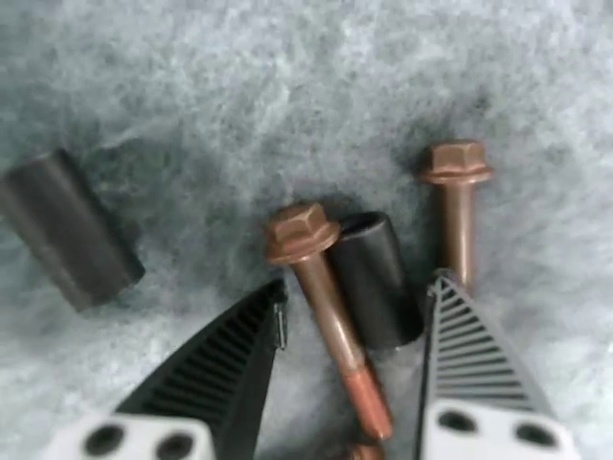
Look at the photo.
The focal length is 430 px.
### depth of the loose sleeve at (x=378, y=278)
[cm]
11.4

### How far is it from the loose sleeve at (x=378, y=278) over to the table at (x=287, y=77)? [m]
0.057

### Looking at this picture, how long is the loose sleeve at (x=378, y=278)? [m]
0.039

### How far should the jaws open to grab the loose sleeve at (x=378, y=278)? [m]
0.017

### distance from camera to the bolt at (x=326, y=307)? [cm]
11.7

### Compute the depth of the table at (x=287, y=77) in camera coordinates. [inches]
4.3

